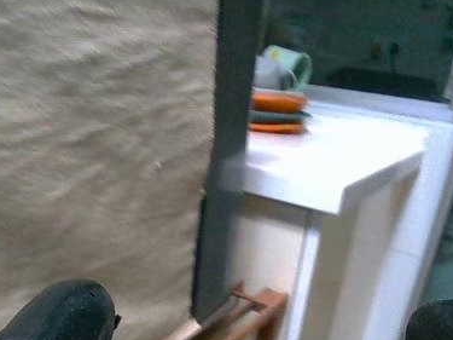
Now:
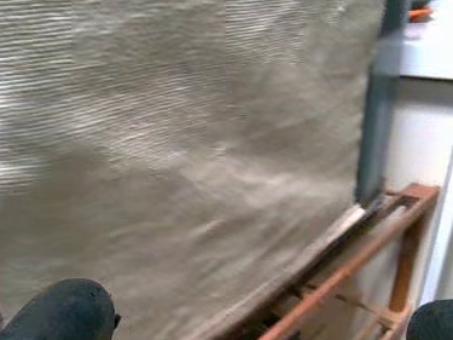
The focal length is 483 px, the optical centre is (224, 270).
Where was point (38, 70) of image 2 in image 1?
out of view
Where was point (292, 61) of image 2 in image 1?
[100, 213]
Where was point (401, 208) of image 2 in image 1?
[252, 312]
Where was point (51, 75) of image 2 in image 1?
out of view
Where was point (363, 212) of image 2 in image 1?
[198, 326]
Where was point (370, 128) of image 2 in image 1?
[205, 252]
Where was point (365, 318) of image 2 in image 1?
out of view
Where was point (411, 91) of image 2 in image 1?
[263, 208]
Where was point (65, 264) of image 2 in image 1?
out of view
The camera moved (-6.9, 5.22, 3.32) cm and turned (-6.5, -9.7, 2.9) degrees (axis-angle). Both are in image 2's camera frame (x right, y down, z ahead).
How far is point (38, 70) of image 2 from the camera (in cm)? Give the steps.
In image 1: out of view, so can't triangulate
Estimated depth ~ 17.1 cm
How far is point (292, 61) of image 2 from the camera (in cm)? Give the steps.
In image 1: (100, 213)
Lens distortion: small
With the camera's turn undone = (100, 213) rotated by (6.5, 9.7, -2.9) degrees = (179, 163)
Shift in x = 179 - 292 = -113 px
Pixels from centre = 179 - 224 = -45 px
Depth = (focal length * move right - pixels from centre * move ahead) / shift = (483 * (-6.9) - (-45) * 3.32) / (-113) = (-3332.7 - (-149.4)) / (-113) = -3183.3 / (-113) = 28.2 cm
